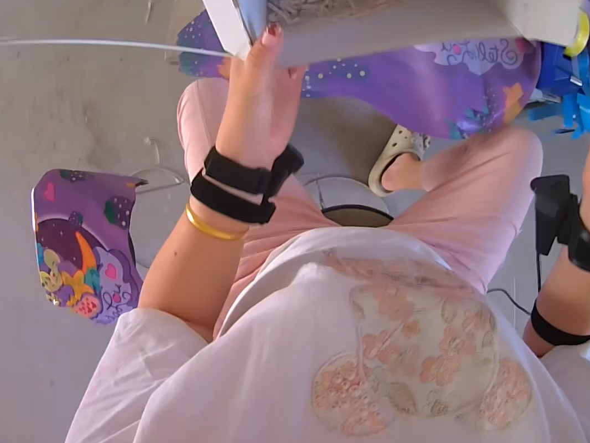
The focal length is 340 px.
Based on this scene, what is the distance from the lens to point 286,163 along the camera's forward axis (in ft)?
1.096

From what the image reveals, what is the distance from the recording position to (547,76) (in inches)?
18.83

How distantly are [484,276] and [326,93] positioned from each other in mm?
400

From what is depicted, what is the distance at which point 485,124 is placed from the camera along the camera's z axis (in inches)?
21.08

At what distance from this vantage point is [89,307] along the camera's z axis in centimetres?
66.6

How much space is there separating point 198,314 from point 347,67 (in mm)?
447

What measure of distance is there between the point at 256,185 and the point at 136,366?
183mm

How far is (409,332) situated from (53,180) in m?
0.753

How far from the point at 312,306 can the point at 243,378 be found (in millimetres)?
62

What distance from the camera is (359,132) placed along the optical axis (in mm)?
1008

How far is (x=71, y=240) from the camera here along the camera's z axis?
0.642 meters

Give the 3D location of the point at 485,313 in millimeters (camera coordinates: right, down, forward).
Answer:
(129, 66, 203)

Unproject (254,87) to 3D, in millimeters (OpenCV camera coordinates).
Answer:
(-30, -98, 239)

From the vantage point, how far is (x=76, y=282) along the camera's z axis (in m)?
0.659

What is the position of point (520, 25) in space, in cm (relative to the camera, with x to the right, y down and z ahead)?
(17.5, -14.4, 18.7)

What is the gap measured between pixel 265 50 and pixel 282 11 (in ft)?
0.283

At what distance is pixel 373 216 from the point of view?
23.89 inches

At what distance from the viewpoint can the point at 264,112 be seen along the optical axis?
0.851 ft
